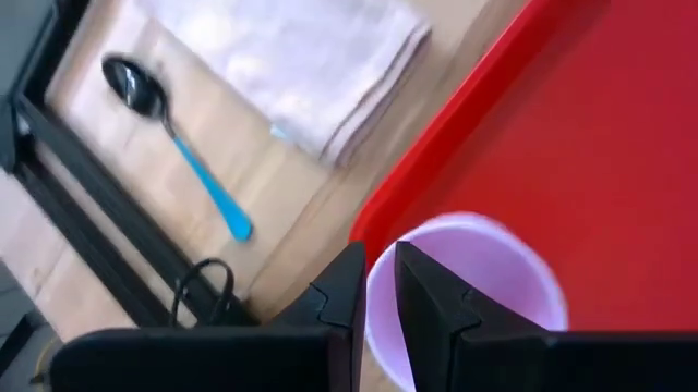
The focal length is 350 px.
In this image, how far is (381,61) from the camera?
9.80 inches

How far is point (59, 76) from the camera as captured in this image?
0.365m

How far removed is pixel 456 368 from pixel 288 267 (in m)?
0.240

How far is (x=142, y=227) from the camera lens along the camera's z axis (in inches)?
12.69

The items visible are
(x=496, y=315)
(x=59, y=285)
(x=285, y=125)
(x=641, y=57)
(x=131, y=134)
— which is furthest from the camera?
(x=59, y=285)

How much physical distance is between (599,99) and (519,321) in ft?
0.702

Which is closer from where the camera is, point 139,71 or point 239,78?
point 239,78

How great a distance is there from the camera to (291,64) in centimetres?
27.4

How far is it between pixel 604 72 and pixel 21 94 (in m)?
0.518

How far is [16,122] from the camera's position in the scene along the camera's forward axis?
14.35 inches

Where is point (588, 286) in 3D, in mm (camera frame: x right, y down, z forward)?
(150, 56, 222)

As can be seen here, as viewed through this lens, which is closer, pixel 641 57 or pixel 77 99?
pixel 641 57

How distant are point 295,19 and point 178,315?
272mm

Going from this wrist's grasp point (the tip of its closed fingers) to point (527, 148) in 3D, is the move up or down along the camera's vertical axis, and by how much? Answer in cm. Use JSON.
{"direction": "up", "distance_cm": 5.2}

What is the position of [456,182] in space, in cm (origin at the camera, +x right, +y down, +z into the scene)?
(7.2, -1.2, 24.3)

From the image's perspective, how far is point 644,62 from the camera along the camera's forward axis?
0.207 metres

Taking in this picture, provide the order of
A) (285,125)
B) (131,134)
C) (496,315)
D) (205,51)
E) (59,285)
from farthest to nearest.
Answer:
(59,285) → (131,134) → (205,51) → (285,125) → (496,315)

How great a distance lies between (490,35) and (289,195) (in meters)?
0.186

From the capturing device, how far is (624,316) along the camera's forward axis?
0.709 ft

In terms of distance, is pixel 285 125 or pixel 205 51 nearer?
pixel 285 125

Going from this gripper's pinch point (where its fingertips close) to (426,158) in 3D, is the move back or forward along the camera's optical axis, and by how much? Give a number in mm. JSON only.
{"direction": "forward", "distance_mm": 126}

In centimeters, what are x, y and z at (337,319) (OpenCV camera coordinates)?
(-0.2, 2.1, 6.2)

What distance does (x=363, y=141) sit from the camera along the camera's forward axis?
0.872 ft

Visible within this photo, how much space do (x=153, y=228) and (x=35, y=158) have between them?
0.566 feet

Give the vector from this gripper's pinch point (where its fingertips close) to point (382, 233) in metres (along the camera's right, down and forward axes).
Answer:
(0.012, 0.006, 0.146)

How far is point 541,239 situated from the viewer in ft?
0.750

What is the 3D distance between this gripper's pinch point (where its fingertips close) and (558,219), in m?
0.169
